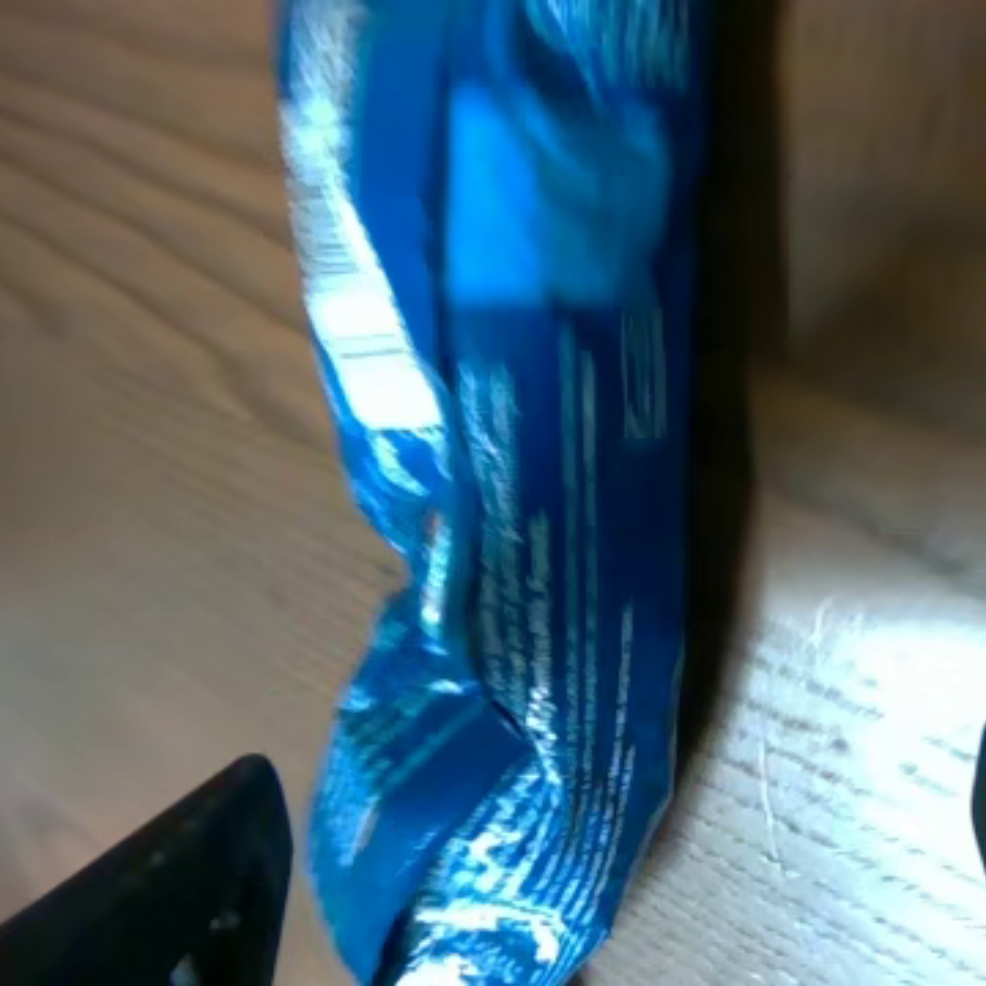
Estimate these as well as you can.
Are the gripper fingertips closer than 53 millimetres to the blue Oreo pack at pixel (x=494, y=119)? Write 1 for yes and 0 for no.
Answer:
0
